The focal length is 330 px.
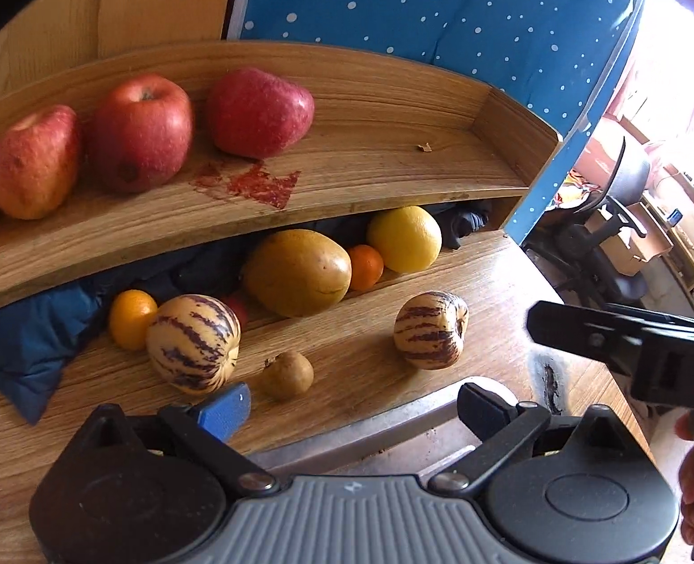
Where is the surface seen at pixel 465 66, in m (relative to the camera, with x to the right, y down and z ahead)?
(0.126, -0.237, 0.289)

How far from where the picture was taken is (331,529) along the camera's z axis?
0.141 feet

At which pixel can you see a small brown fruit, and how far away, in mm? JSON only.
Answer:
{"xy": [289, 375], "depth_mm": 171}

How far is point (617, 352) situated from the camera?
8.4 centimetres

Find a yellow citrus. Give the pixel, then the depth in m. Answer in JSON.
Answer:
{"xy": [405, 239], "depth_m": 0.238}

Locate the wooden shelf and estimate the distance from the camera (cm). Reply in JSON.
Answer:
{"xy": [396, 142], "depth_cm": 27.0}

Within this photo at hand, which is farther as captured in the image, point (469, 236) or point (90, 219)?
point (469, 236)

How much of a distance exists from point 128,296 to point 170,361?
5.3 centimetres

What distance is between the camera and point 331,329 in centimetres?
22.2

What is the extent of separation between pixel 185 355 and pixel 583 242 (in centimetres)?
153.6

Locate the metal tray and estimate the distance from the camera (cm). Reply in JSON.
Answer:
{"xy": [374, 435], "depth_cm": 17.0}

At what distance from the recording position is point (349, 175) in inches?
8.67

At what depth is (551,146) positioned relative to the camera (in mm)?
274

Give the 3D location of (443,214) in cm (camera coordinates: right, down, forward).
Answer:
(8.9, -6.4, 29.6)

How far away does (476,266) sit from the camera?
0.31 m

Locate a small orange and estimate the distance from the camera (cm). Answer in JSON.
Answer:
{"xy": [132, 319], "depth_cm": 15.5}

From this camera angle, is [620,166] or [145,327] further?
[620,166]

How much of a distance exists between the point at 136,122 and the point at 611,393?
449 millimetres

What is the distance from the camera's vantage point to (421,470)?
174mm

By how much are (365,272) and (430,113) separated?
0.20 meters

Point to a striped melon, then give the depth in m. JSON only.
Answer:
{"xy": [193, 344], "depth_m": 0.140}

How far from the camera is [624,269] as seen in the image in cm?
108.0

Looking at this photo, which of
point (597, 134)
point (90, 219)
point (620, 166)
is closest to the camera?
point (90, 219)
